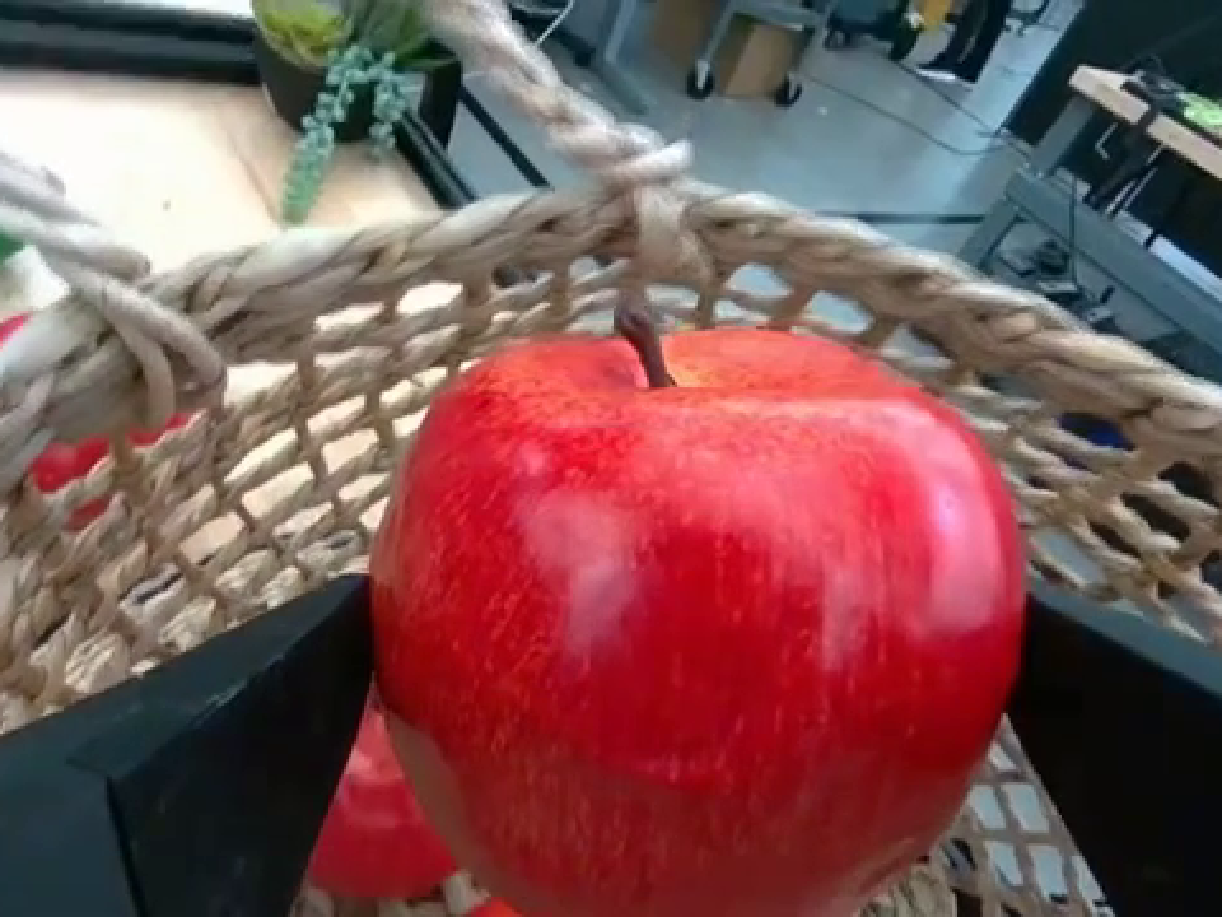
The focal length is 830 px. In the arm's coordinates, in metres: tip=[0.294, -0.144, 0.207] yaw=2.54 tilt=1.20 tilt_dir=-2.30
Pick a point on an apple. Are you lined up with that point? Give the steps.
Apple: at (696, 599)
Where the gripper would land if lowered straight down: (676, 603)
Gap right in the image ≈ -0.011 m (measured in the arm's xy plane; from this camera angle, the point appears right of the landing spot)
Gap up in the image ≈ -0.022 m
Image right, in the arm's axes = (cos(yaw), sin(yaw)) = (cos(2.54), sin(2.54)) = (-0.824, 0.566)
Image up, in the arm's axes = (-sin(yaw), cos(yaw)) = (-0.566, -0.824)
Move = gap right × image right + gap up × image up = -0.011 × (-0.824, 0.566) + (-0.022) × (-0.566, -0.824) = (0.022, 0.012) m
New position = tip + move = (0.294, -0.144) + (0.022, 0.012) = (0.316, -0.132) m
Length of the move = √(0.022² + 0.012²) = 0.025 m
Lined up (within 0.02 m)? 0.025 ≥ 0.02, so no
